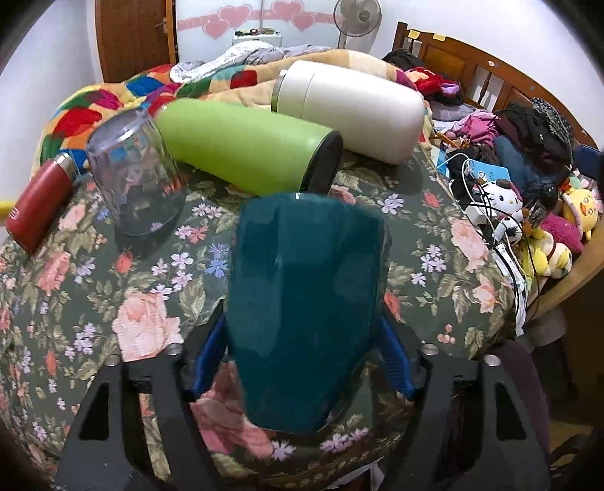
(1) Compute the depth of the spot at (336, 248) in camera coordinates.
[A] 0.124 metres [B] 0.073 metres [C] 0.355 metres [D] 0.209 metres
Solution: [B]
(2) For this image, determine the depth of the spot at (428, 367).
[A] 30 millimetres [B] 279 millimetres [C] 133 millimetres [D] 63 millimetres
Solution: [D]
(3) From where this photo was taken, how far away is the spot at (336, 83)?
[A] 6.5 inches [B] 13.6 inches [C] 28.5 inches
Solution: [A]
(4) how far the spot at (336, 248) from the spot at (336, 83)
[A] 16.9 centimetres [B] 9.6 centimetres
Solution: [A]
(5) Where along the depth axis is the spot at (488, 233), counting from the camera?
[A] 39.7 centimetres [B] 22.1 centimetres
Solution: [A]
